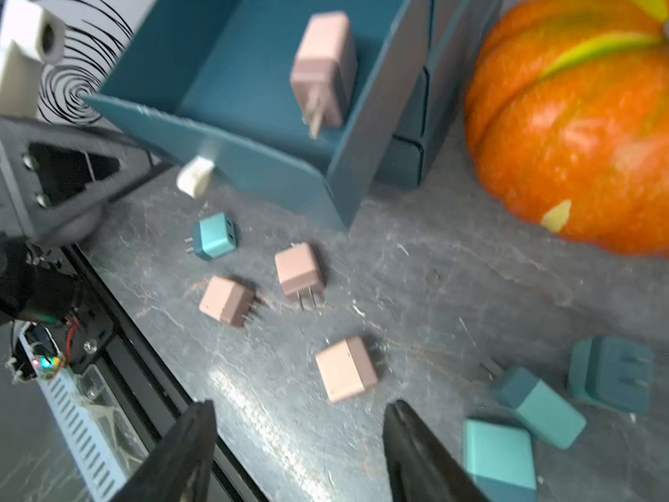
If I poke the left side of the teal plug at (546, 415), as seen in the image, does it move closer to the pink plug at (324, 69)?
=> no
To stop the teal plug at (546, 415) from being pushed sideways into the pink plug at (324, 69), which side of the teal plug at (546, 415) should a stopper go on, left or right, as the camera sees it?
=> left
